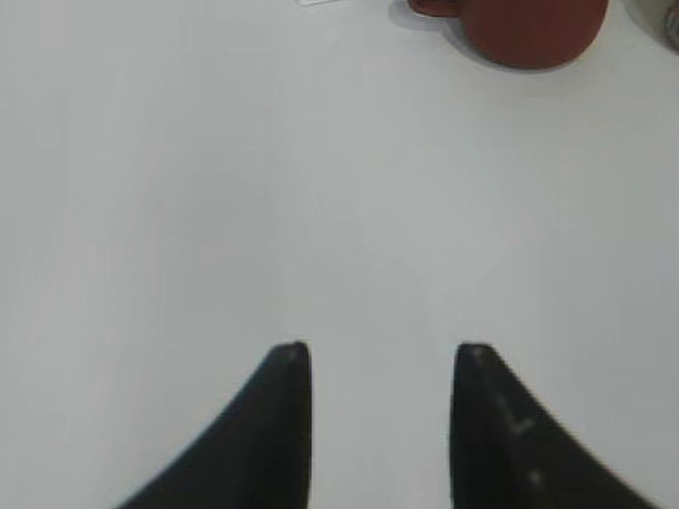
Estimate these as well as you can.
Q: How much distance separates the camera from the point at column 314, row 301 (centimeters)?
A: 35.5 cm
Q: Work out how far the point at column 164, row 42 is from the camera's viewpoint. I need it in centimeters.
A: 48.4 cm
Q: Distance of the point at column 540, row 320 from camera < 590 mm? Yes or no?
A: yes
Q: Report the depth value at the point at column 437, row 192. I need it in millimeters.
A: 395 mm
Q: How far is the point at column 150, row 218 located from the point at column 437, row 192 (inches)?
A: 5.9 in
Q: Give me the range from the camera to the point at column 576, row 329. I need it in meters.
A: 0.340 m
